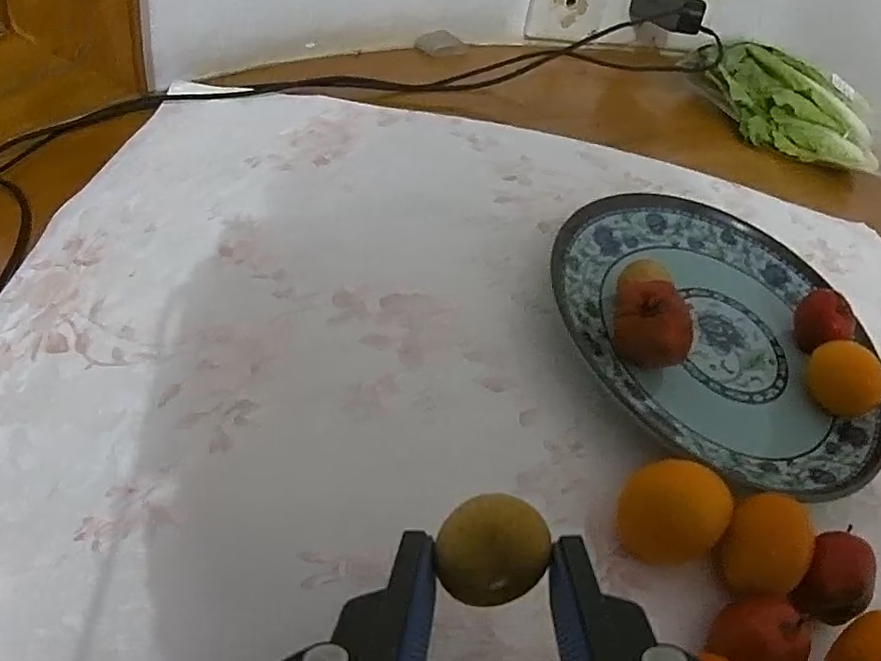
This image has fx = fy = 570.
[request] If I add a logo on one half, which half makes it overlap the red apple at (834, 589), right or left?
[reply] Right.
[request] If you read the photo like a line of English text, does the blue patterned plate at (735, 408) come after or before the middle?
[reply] After.
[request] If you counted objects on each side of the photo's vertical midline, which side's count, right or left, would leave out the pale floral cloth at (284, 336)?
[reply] Right.
